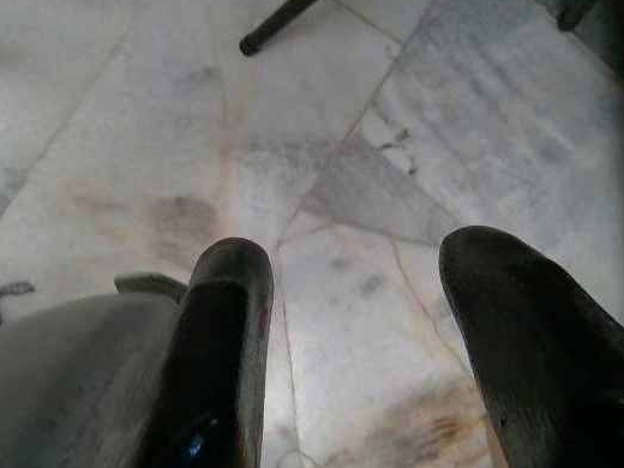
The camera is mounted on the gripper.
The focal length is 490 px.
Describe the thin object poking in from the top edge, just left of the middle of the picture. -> It is a dark, rod-like leg, probably of a piece of furniture, with a rounded tip.
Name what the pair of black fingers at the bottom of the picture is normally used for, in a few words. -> gripping and picking up objects
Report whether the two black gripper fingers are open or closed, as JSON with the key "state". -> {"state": "open"}
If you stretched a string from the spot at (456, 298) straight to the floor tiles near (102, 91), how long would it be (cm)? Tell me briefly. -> Somewhere around 63.9 cm.
